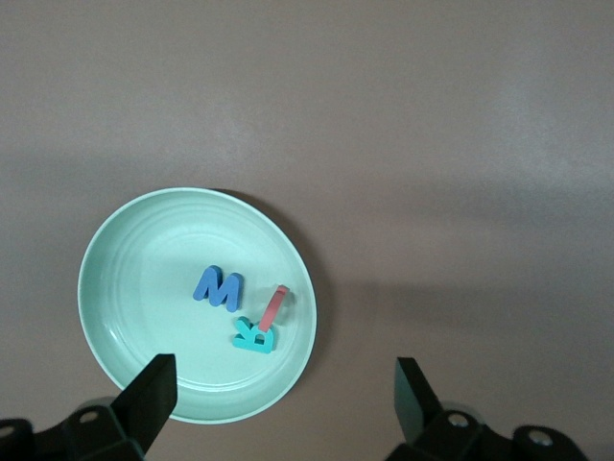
Looking through the gripper camera, what's the vertical distance between the gripper's aim line and the mint green plate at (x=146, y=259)?
=> Jog 2.7 cm up.
How far laterally do the gripper fingers have to travel to be aligned with the mint green plate?
=> Just about 13.1 cm left.
What's the approach-axis offset to the mint green plate from the fingertips?
=> Around 15.7 cm forward.
